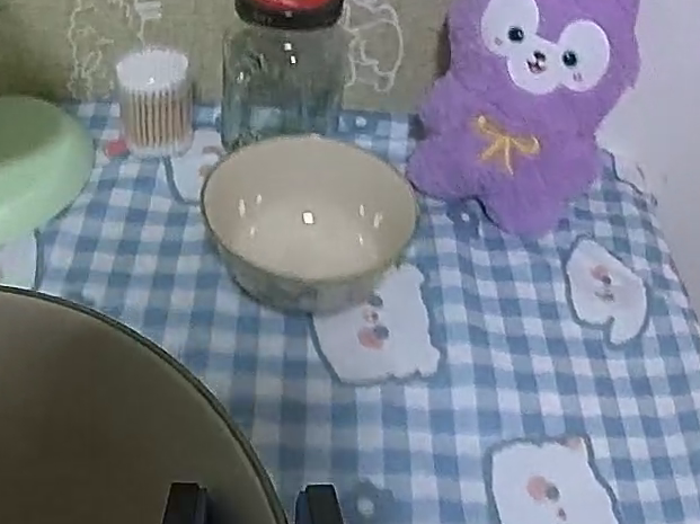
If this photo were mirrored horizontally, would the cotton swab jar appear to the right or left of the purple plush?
Right.

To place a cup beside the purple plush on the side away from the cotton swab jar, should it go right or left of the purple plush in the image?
Right.

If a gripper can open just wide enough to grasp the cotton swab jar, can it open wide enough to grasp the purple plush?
No.

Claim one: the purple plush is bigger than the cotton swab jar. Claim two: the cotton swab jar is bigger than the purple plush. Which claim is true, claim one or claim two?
Claim one.

